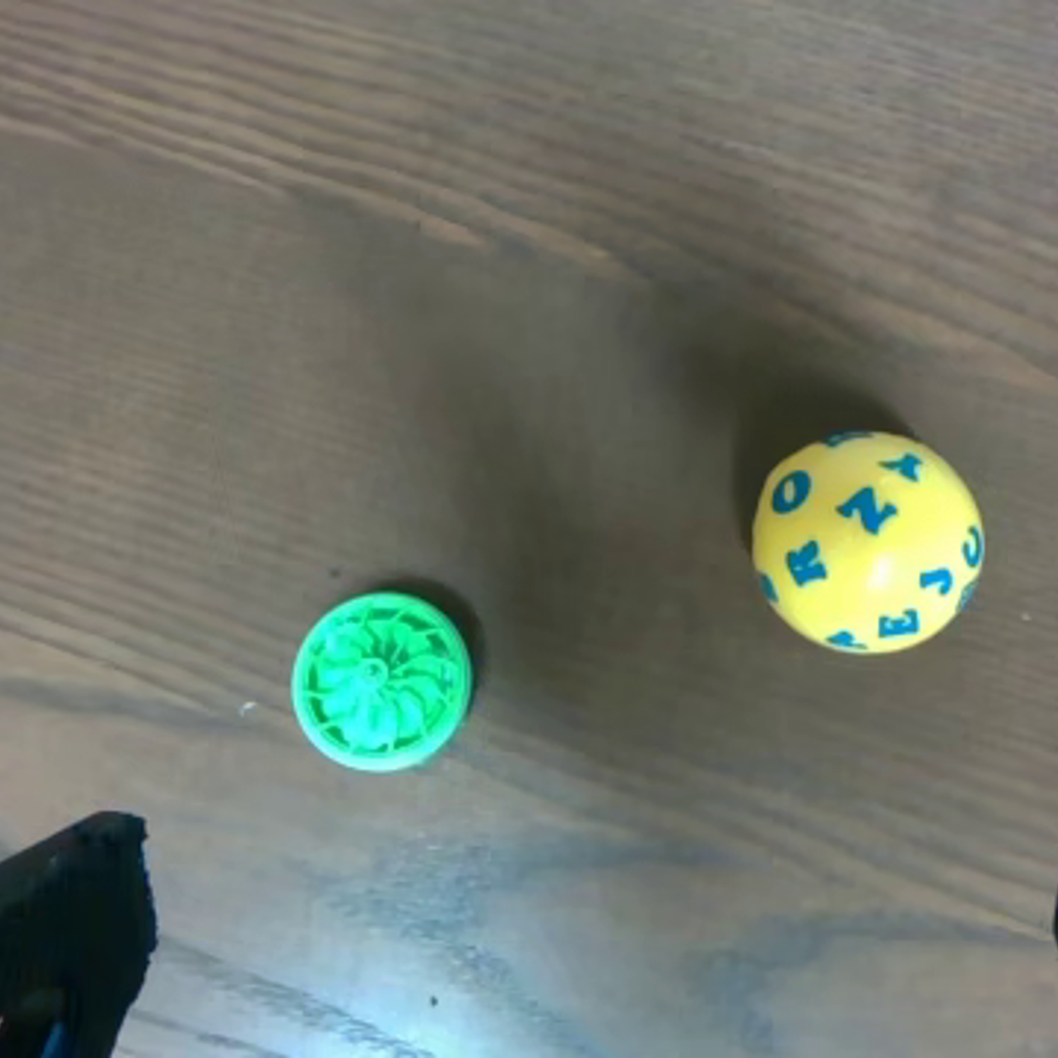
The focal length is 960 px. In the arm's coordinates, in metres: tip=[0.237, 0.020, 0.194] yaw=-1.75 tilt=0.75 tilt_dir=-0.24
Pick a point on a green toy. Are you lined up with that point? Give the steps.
Green toy: at (380, 671)
Where the gripper would land, going straight down: (550, 834)
Error right in the image ~ -0.050 m
Error up in the image ~ 0.045 m
Image right, in the arm's axes = (cos(yaw), sin(yaw)) = (cos(-1.75), sin(-1.75)) = (-0.178, -0.984)
Image up, in the arm's axes = (-sin(yaw), cos(yaw)) = (0.984, -0.178)
Move = error right * image right + error up * image up = -0.050 * (-0.178, -0.984) + 0.045 * (0.984, -0.178) = (0.053, 0.041) m
New position = tip + move = (0.237, 0.020) + (0.053, 0.041) = (0.290, 0.061) m
Length of the move = sqrt(0.053**2 + 0.041**2) = 0.067 m
Lined up (within 0.02 m)? 0.067 >= 0.02, so no
